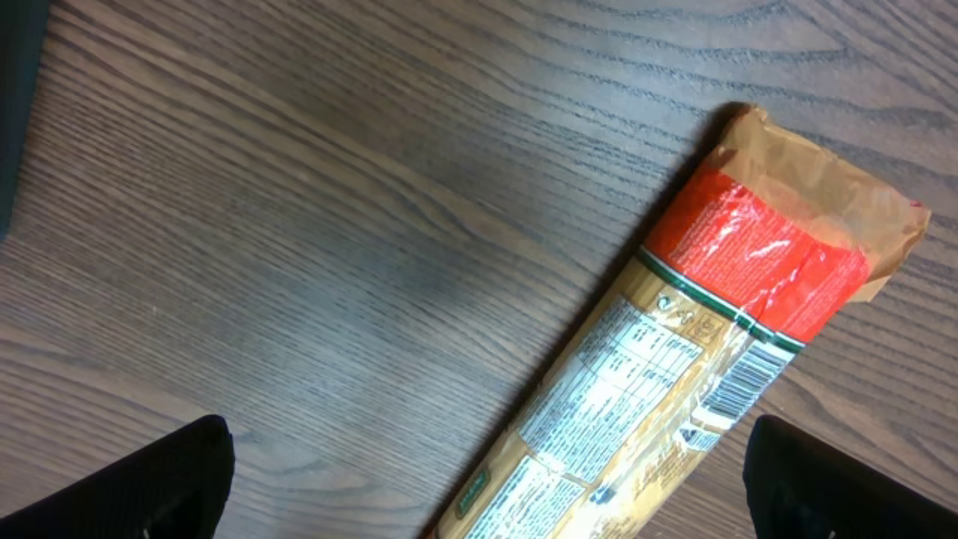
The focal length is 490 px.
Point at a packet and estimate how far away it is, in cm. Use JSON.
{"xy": [783, 237], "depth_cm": 17.8}
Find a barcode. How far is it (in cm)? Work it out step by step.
Pixel: (756, 369)
Opposite edges: (717, 415), (775, 347)
Span in the image = √((775 - 717)² + (415 - 347)²) = 89 px
Real span ≈ 3.8 cm
Depth = focal length · real span / span in the image = 490 · 3.8 / 89 = 20.9 cm
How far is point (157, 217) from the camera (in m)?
0.215
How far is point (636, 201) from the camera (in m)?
0.209
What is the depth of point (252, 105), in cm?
19.8
